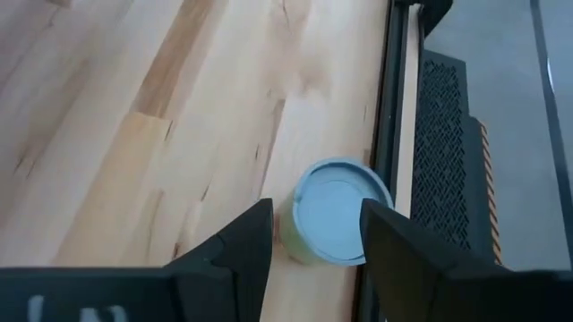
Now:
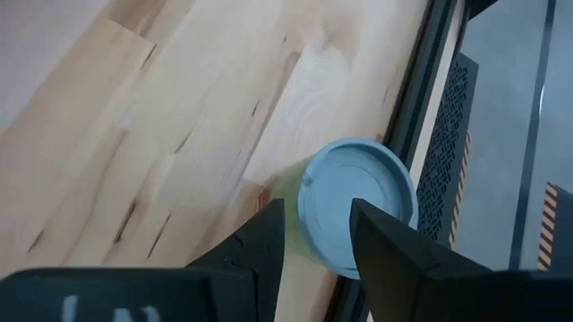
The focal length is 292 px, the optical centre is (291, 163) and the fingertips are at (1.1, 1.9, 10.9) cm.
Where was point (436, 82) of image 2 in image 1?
[405, 93]
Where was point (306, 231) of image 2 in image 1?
[305, 240]
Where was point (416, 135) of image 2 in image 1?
[397, 143]
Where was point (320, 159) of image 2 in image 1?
[305, 180]
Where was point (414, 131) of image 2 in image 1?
[393, 140]
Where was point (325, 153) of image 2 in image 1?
[308, 174]
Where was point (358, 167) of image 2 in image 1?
[340, 181]
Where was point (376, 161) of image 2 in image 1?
[353, 173]
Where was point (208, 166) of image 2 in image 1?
[228, 206]
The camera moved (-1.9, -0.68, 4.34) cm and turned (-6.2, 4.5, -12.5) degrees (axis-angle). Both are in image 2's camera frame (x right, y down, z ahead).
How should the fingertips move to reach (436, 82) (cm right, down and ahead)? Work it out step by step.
In image 1: (405, 93)
Lens distortion: small
Without the rotation = (405, 93) rotated by (6.2, -4.5, 12.5) degrees = (398, 86)
Shift in x = 398 - 436 = -38 px
Pixels from centre = 398 - 291 = 107 px
Depth = (focal length * move right - pixels from centre * move ahead) / shift = (292 * (-1.9) - 107 * 4.34) / (-38) = (-554.8 - 464.38) / (-38) = -1019.18 / (-38) = 26.8 cm
Right of the camera = (x - centre x) * depth / focal length = (436 - 291) * 26.8 / 292 = 13.3 cm
Down from the camera = (y - centre y) * depth / focal length = (82 - 163) * 26.8 / 292 = -7.4 cm
Offset = (right, down, depth) - fingertips = (13.3, -7.4, 26.8) - (1.1, 1.9, 10.9) = (12.2, -9.3, 15.9) cm
Between the fingers? no
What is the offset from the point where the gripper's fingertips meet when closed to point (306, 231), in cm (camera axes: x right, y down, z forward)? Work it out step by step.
In image 1: (305, 240)
Lens distortion: small
Without the rotation = (305, 240) rotated by (6.2, -4.5, 12.5) degrees = (269, 206)
Shift in x = 269 - 306 = -37 px
Pixels from centre = 269 - 291 = -22 px
Depth = (focal length * move right - pixels from centre * move ahead) / shift = (292 * (-1.9) - (-22) * 4.34) / (-37) = (-554.8 - (-95.48)) / (-37) = -459.32 / (-37) = 12.4 cm
Right of the camera = (x - centre x) * depth / focal length = (306 - 291) * 12.4 / 292 = 0.6 cm
Down from the camera = (y - centre y) * depth / focal length = (231 - 163) * 12.4 / 292 = 2.9 cm
Offset = (right, down, depth) - fingertips = (0.6, 2.9, 12.4) - (1.1, 1.9, 10.9) = (-0.5, 1.0, 1.5) cm
Between the fingers? maybe
